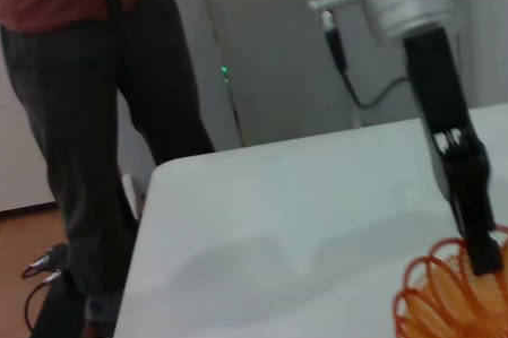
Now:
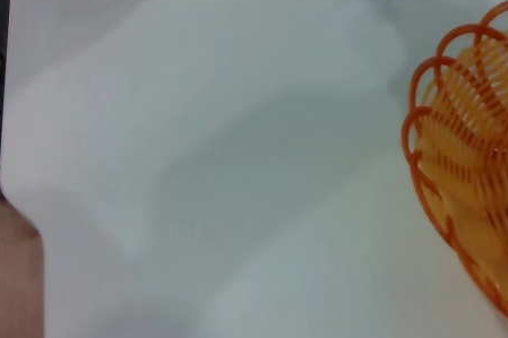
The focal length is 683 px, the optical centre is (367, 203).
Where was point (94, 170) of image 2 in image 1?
out of view
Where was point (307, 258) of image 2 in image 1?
out of view
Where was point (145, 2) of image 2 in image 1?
[238, 280]
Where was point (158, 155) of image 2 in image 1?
out of view
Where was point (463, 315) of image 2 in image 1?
out of view
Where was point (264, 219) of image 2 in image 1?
out of view
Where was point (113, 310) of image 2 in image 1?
out of view
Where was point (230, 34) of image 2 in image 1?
[301, 316]
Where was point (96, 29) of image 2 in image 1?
[195, 297]
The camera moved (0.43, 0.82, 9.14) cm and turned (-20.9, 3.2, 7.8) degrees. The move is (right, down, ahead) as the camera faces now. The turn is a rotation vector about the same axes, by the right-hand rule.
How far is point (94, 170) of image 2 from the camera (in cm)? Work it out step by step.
Match in image 1: out of view, so can't triangulate
Depth: about 37.0 cm
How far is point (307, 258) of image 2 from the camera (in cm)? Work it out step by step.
Match in image 1: out of view, so can't triangulate
Depth: about 31.3 cm
